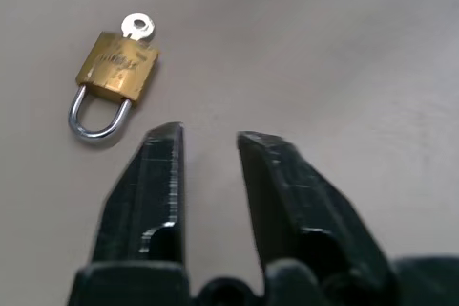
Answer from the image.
Width of the padlock please. (in cm) Reply in plain English. -> 2.4 cm or so.
What's the camera depth reading for the padlock, in cm? Reply in plain English. -> Looks like 12.9 cm.
